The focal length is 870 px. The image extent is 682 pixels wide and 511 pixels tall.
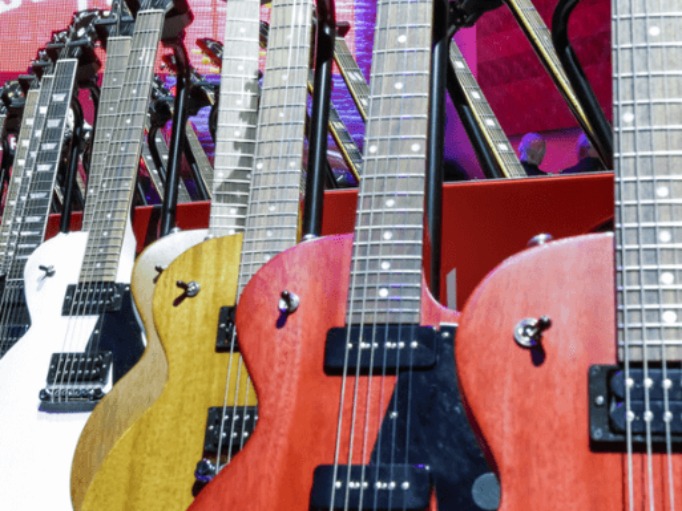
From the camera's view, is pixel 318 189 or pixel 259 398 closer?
pixel 259 398

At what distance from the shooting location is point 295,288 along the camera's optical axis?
4.78 feet

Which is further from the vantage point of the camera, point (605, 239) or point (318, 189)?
point (318, 189)

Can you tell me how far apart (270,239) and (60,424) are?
2.99 ft

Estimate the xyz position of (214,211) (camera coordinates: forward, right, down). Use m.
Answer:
(2.39, -0.35, -0.12)

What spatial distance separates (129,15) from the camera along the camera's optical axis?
11.6ft

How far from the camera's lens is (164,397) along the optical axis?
6.24ft

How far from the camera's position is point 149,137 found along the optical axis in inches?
191

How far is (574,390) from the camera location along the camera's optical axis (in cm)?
111

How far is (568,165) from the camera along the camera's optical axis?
7639mm

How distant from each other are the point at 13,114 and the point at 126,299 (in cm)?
311

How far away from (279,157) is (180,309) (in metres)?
0.42

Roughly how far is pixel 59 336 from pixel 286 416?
53.8 inches

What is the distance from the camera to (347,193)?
2976 mm

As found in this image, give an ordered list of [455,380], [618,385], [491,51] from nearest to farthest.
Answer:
[618,385] < [455,380] < [491,51]

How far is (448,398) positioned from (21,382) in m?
1.54

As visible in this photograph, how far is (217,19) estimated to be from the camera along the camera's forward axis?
9.02 metres

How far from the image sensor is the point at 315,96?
7.62 feet

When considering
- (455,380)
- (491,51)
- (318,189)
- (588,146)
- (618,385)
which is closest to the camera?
(618,385)

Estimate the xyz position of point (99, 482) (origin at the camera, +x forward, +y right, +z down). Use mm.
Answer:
(1900, -520, 489)

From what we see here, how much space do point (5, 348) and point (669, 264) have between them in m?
2.42

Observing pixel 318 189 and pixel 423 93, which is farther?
pixel 318 189

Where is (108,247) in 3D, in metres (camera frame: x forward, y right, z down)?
(2.67, -0.71, -0.02)
